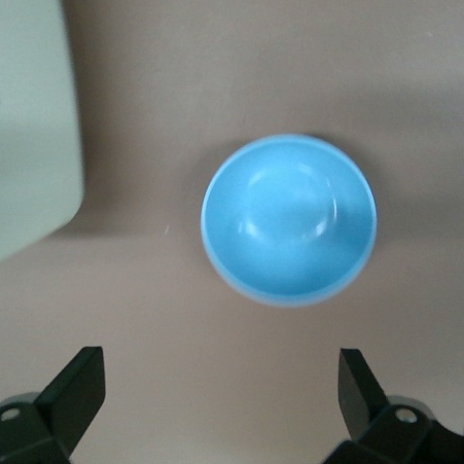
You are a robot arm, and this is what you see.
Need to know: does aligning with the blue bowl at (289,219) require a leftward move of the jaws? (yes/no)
no
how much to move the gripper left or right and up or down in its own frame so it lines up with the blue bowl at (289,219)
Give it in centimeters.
right by 4.8 and up by 4.8
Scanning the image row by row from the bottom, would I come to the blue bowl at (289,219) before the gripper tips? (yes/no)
no
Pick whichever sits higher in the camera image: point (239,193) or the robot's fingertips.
point (239,193)
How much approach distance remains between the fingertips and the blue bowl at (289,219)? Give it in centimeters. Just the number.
18.5
